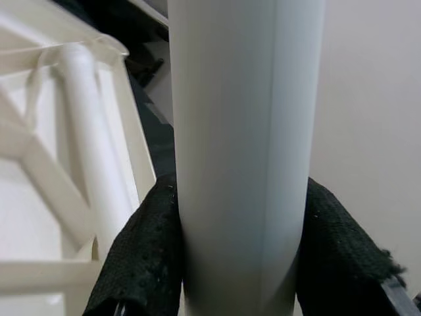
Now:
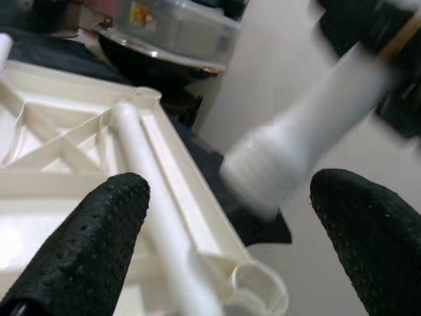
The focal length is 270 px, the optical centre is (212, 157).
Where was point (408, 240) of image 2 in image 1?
on the gripper
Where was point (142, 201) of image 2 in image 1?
on the gripper
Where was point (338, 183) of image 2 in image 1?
on the gripper
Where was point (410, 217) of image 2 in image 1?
on the gripper
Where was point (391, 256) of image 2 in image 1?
on the gripper
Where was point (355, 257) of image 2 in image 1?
on the gripper
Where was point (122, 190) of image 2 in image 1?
on the gripper
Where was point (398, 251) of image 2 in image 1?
on the gripper
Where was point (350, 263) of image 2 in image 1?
on the gripper
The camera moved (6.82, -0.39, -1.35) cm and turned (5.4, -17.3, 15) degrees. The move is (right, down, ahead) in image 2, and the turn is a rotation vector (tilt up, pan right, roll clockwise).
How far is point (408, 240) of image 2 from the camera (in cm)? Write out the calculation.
Match in image 1: it moves with the camera, so can't triangulate
Depth by eye: about 6.1 cm
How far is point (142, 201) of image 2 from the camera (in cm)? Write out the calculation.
Match in image 1: it moves with the camera, so can't triangulate
Depth by eye: about 9.6 cm
